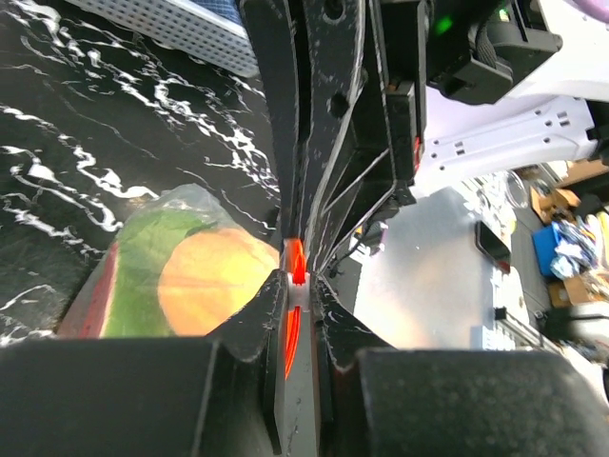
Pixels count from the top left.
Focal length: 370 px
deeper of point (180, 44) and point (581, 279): point (581, 279)
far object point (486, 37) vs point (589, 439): point (486, 37)
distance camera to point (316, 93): 14.4 cm
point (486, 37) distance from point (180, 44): 39.2 cm
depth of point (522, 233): 314.1 cm
